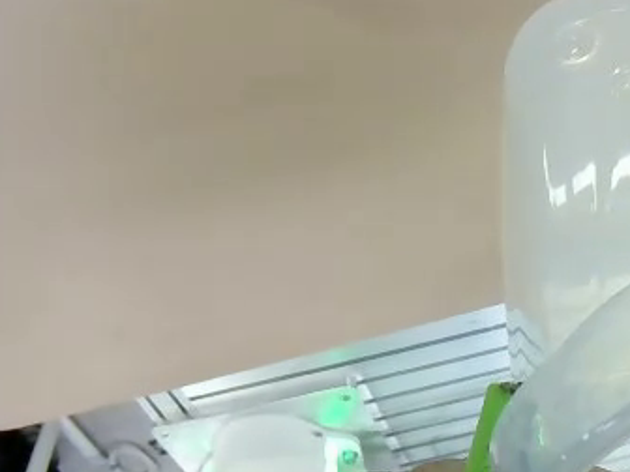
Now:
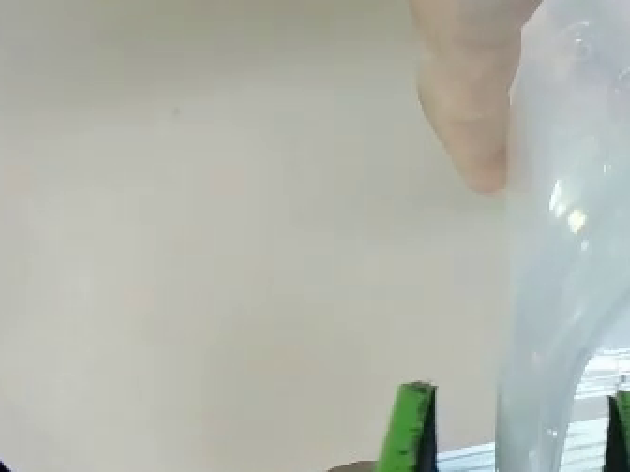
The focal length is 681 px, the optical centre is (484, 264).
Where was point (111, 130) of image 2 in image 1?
out of view
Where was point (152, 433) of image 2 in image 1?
[73, 306]
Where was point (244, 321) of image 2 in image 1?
[158, 112]
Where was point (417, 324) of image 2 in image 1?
[379, 98]
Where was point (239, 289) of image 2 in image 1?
[147, 62]
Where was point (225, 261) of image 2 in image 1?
[129, 21]
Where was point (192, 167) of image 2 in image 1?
out of view
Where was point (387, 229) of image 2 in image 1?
out of view
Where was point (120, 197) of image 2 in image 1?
out of view
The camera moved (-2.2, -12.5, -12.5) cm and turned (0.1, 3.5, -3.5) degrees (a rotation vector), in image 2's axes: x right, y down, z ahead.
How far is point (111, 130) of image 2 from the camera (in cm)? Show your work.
Same point in image 1: out of view, so can't triangulate
Depth ~ 33.0 cm
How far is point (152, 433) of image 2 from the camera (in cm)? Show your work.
Same point in image 1: (73, 306)
Lens distortion: too large to triangulate
Depth ~ 48.8 cm
